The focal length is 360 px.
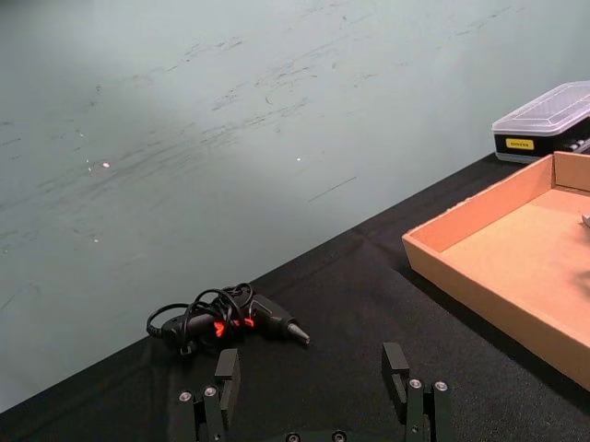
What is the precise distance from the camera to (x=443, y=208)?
443mm

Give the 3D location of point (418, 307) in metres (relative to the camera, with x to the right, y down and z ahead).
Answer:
(0.108, 0.080, 0.318)

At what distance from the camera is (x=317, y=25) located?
0.652 m

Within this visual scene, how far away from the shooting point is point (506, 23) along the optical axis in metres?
0.762

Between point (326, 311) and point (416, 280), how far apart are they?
92 millimetres

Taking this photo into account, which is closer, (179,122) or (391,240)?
(391,240)

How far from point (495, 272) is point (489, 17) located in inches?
26.38

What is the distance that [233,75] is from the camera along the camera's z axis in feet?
2.089

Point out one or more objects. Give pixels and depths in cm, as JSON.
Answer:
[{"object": "black soldering gun", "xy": [235, 319], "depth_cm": 35.4}]

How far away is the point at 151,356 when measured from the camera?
1.293 feet

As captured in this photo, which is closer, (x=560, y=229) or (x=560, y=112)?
(x=560, y=229)

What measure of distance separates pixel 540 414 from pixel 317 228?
58.5cm

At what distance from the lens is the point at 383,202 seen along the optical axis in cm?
80.9

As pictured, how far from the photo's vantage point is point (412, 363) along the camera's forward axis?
0.271 m

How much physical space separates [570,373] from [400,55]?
0.648 meters

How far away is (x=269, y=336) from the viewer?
355 millimetres

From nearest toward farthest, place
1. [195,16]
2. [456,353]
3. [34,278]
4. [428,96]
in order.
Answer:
[456,353] → [195,16] → [34,278] → [428,96]

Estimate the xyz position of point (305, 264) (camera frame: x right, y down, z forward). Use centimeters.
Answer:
(1.1, 6.1, 44.8)
